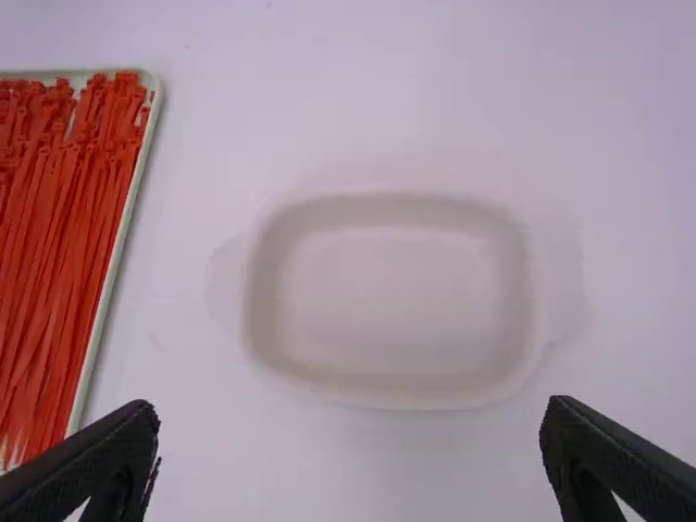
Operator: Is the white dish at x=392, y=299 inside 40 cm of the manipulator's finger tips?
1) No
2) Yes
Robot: 2
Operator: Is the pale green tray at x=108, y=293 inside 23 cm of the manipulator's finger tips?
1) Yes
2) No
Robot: 2
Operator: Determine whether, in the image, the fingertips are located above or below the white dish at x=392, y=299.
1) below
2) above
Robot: 1
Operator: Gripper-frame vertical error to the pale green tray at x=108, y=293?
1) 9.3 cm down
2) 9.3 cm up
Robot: 1
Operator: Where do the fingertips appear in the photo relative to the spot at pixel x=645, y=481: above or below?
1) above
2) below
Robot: 1
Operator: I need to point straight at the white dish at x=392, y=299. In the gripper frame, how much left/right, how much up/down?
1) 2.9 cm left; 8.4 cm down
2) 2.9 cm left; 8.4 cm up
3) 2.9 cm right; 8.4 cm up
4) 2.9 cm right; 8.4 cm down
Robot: 4
